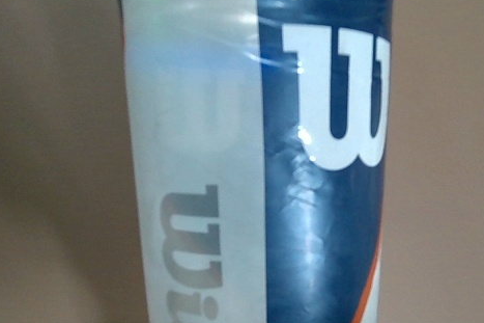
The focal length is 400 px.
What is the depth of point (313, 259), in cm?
9.9
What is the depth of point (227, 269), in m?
0.10
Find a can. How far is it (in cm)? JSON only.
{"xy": [261, 207], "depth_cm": 9.5}
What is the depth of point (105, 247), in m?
0.21
